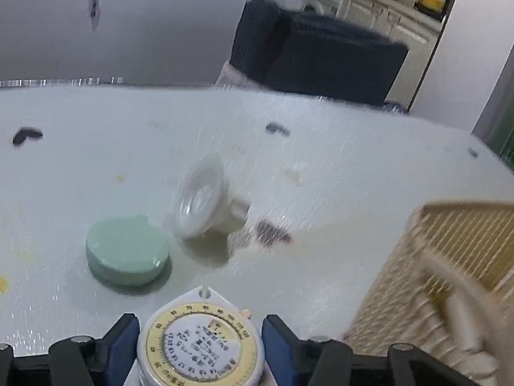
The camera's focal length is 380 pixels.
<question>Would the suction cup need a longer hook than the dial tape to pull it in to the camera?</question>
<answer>yes</answer>
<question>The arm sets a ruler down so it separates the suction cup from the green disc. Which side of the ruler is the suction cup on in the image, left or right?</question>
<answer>right</answer>
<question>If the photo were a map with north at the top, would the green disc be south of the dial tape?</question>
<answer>no</answer>
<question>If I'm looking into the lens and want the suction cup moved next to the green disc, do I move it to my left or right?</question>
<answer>right</answer>
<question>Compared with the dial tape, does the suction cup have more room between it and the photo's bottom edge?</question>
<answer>yes</answer>
